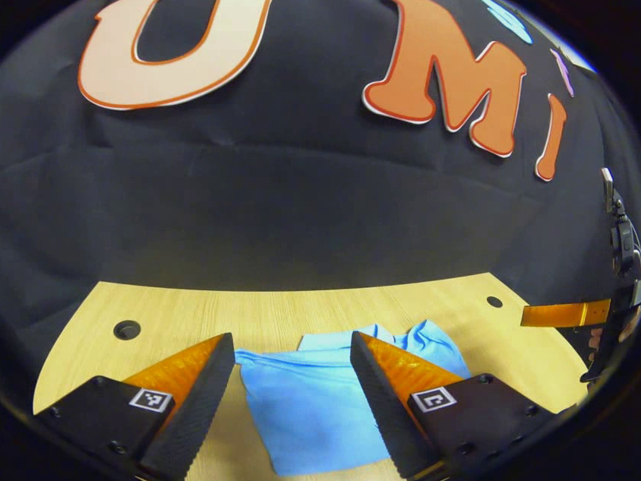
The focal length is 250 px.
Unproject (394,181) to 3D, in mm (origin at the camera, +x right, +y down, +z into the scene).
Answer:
(114, -101, 348)

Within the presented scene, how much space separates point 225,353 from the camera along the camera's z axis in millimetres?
125

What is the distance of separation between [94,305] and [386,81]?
0.683 metres

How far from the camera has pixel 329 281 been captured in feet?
1.547

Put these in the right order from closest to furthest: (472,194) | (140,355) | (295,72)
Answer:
(295,72) < (140,355) < (472,194)

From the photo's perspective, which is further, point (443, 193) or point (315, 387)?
point (443, 193)

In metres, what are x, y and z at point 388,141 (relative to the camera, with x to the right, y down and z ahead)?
(0.098, -0.154, 0.304)

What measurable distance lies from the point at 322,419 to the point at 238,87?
488mm

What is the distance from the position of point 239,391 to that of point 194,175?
1.138ft

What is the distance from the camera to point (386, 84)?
24.7cm

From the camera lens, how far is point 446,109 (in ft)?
0.903

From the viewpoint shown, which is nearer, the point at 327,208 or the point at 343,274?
the point at 327,208

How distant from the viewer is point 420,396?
70 mm

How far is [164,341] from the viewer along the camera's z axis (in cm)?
31.8

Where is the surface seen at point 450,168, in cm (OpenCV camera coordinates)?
(22.2, -13.4, 35.0)

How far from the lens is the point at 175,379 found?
80 mm

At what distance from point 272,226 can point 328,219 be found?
0.086 metres

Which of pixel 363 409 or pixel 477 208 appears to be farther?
pixel 477 208

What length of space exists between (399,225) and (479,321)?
33.6 centimetres

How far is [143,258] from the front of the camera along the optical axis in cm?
34.2

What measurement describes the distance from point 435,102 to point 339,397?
1.628ft

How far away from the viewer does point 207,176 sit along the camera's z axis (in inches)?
11.23

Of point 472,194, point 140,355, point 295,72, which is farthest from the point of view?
point 472,194
